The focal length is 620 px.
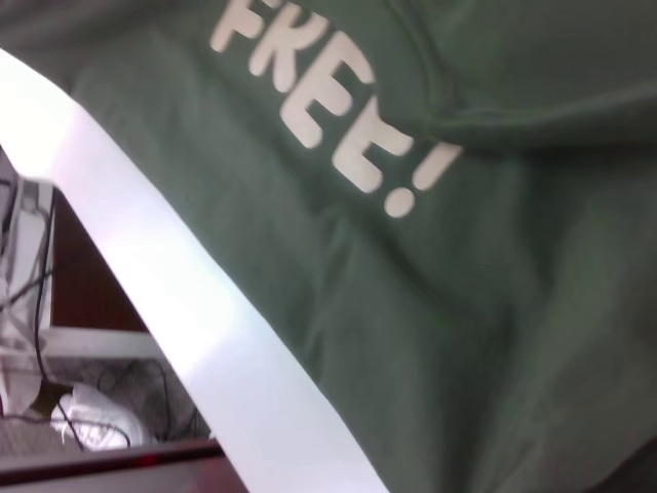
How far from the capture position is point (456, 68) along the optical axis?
269 mm

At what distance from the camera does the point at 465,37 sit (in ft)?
0.883

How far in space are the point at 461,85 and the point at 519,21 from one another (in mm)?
34

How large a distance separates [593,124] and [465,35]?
2.83 inches

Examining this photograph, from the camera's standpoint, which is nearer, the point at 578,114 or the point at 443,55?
the point at 578,114

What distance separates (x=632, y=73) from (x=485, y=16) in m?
0.067

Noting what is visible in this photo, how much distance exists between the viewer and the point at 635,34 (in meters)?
0.233

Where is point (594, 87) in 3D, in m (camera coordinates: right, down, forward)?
(0.098, -0.061, 0.237)

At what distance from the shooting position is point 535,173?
242 millimetres

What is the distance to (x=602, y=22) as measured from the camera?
241mm

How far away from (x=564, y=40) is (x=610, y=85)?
0.091 feet

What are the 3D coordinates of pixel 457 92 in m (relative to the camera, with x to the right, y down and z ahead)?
(0.052, -0.066, 0.265)

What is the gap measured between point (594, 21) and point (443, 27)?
0.063m

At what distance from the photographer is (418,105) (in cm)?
26.9

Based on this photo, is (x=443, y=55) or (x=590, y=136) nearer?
(x=590, y=136)

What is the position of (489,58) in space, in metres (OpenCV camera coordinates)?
(0.065, -0.079, 0.262)

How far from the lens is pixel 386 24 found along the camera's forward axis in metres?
0.288

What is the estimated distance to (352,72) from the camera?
11.62 inches

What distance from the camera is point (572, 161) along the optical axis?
0.238 metres

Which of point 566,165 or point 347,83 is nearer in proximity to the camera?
point 566,165

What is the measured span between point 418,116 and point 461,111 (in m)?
0.019
